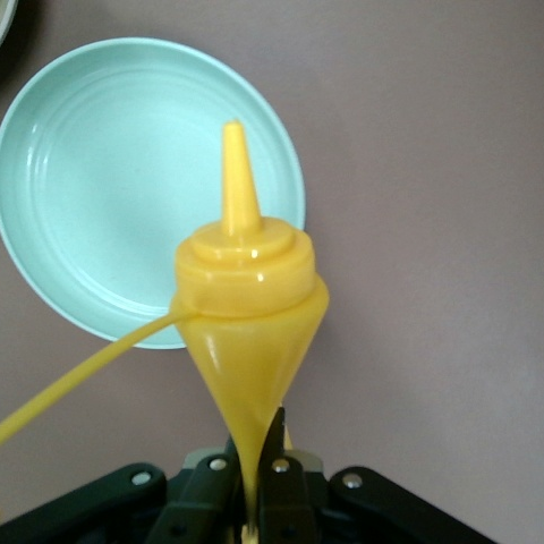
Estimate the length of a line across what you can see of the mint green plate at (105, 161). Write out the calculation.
Actual span ≈ 19.0 cm
Opposite edges: (8, 250), (258, 94)
Span in pixels = √((258 − 8)² + (250 − 94)²) = 295 px
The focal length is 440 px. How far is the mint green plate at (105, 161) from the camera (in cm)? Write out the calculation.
Depth = focal length × actual span ÷ span in pixels = 440 × 19.0 ÷ 295 = 28.3 cm
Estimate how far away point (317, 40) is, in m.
0.278
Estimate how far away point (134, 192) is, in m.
0.297
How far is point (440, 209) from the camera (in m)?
0.314
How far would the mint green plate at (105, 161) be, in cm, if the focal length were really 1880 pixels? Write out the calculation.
Depth = focal length × actual span ÷ span in pixels = 1880 × 19.0 ÷ 295 = 121.1 cm
